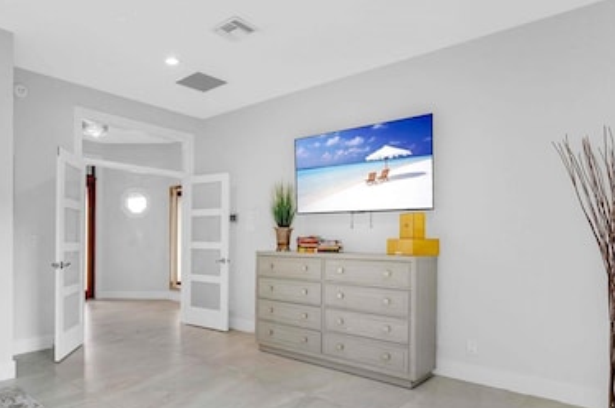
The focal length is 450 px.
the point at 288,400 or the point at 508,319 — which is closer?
the point at 288,400

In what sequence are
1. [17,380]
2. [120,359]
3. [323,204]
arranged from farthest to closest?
[323,204] → [120,359] → [17,380]

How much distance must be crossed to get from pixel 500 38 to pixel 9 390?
174 inches

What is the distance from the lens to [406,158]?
4.04 metres

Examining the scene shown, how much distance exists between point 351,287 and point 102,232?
5.58 metres

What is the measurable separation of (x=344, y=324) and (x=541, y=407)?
1.41 metres

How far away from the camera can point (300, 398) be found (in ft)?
10.1

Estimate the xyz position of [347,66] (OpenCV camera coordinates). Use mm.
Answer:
(313, -1207, 4259)

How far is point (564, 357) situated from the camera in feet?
11.0

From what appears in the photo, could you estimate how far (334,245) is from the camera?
4.24 m

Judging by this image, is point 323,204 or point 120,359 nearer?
point 120,359

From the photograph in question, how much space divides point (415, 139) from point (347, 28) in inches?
42.3

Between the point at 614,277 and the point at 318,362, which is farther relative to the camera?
the point at 318,362

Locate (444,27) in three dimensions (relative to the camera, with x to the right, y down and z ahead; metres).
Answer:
(0.94, -1.26, 3.59)

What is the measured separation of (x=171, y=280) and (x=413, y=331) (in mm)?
5297

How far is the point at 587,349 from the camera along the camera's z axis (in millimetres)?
3277

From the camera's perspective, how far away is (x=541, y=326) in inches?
136

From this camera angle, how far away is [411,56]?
4.12 meters

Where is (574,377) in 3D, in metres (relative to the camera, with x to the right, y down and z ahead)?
(1.75, 1.19, 3.30)

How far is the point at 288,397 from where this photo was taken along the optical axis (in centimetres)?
308

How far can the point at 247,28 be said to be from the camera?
3.40m

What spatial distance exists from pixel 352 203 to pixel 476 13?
5.59ft

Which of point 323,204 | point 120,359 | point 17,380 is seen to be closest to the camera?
point 17,380
